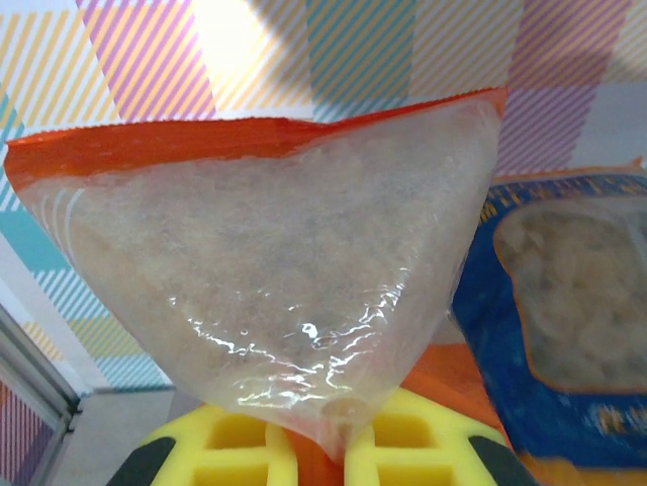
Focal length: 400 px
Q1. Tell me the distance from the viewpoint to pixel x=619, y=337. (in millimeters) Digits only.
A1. 192

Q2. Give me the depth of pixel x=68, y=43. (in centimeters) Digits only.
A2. 31.5

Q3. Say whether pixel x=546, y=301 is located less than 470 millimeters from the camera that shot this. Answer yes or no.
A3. yes

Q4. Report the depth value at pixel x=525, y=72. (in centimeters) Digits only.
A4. 34.7

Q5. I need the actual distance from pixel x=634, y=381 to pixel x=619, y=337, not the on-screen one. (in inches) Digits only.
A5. 0.8

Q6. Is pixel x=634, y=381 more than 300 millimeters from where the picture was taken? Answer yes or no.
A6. no

